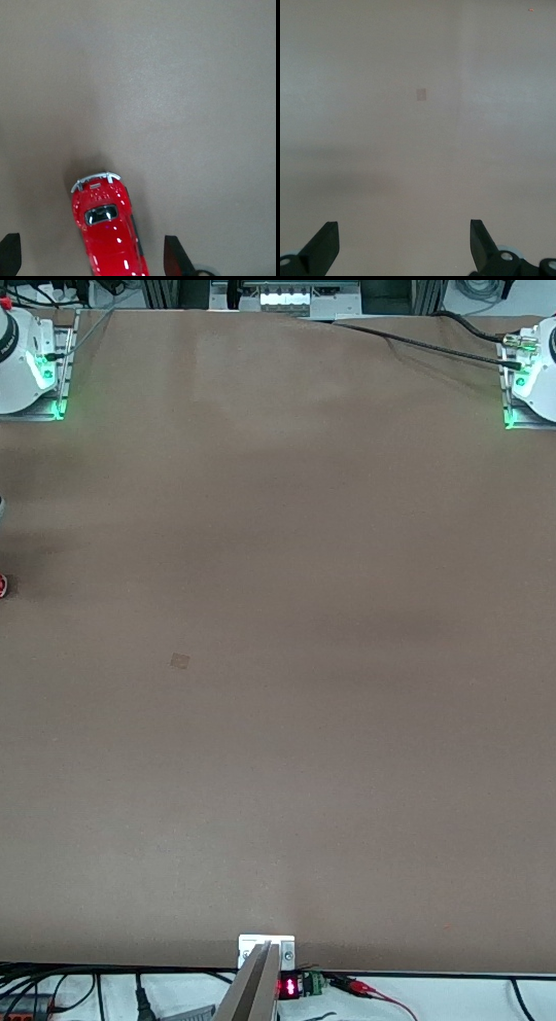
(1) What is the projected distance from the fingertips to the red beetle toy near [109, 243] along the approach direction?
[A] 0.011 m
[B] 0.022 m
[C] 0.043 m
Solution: A
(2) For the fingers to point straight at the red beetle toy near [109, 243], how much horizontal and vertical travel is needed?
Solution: right 0.010 m, then down 0.007 m
